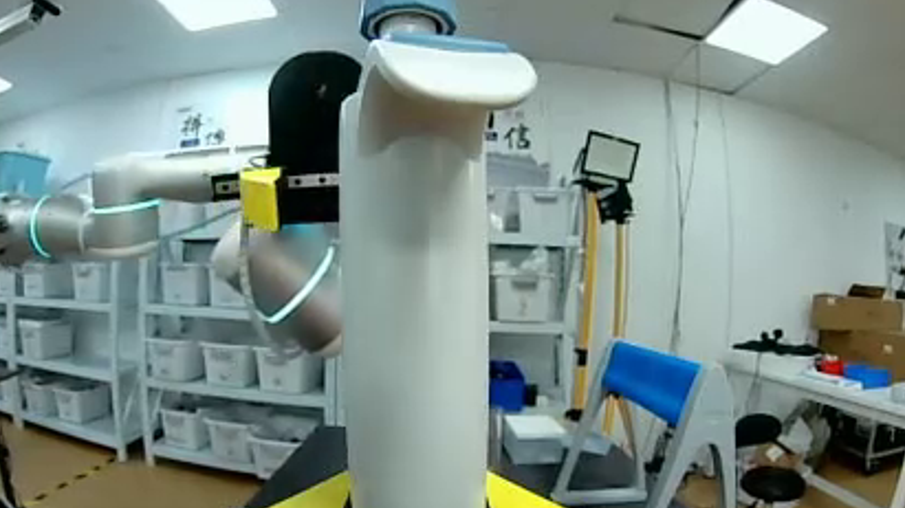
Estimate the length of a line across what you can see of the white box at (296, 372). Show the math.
True size ~ 32.2 cm
Opposite edges: (258, 368), (319, 375)
Size in the image = sqrt((319 - 258)**2 + (375 - 368)**2) = 61 px
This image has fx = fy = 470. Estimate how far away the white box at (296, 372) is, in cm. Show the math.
Distance = focal length * true size / size in the image = 470 * 32.2 / 61 = 248.1 cm
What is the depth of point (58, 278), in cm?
252.0
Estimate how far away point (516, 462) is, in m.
0.863
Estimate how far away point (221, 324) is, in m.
2.793
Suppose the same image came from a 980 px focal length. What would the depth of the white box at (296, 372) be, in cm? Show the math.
Distance = focal length * true size / size in the image = 980 * 32.2 / 61 = 517.3 cm
